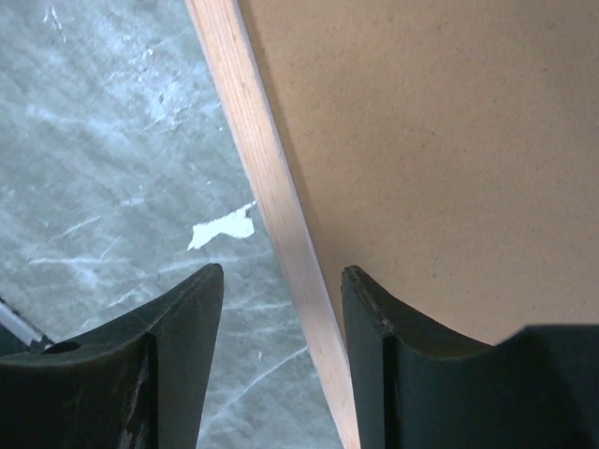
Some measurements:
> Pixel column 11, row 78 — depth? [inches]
6.4 inches
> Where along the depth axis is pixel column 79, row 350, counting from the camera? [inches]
2.8 inches
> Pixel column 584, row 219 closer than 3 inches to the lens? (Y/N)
N
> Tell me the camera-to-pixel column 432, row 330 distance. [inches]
3.3 inches
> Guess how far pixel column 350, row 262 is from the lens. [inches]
7.0 inches
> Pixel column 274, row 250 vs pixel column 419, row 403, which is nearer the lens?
pixel column 419, row 403
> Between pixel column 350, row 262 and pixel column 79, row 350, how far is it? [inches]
4.8 inches
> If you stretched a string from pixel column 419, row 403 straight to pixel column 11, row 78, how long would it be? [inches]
7.4 inches
